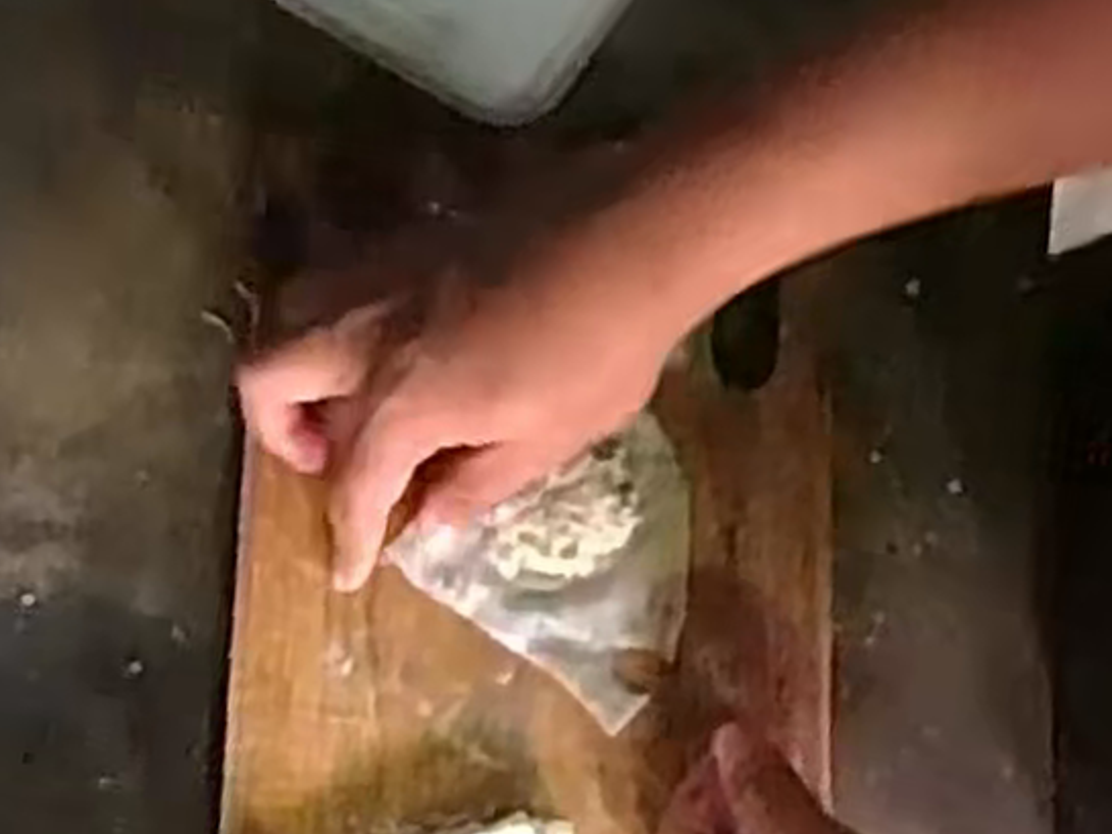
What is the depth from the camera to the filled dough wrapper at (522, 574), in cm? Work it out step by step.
Opposite edges: (407, 530), (647, 710)
Physical size parallel to the image plane ≈ 9.6 cm
Size in pixels = √((647 - 407)² + (710 - 530)²) = 300 px
Focal length ≈ 1630 px
Distance from the camera = focal length · physical size / size in pixels = 1630 · 9.6 / 300 = 52.2 cm
